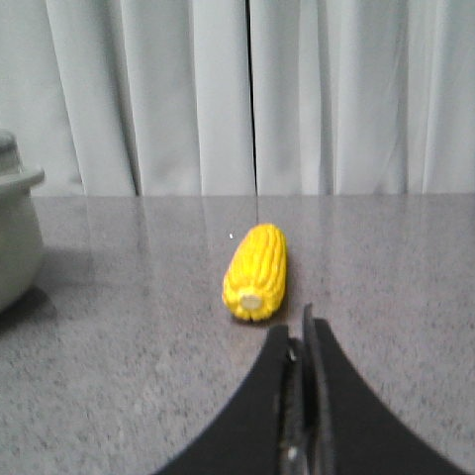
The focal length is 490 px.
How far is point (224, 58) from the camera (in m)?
0.728
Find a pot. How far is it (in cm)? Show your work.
Pixel: (9, 233)
Opposite edges: (10, 134), (10, 303)
Size in pixels = 303 - 134 = 169 px
True size ≈ 14.7 cm
Depth = focal length · true size / size in pixels = 490 · 14.7 / 169 = 42.6 cm
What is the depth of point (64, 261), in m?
0.541
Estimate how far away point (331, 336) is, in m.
0.104
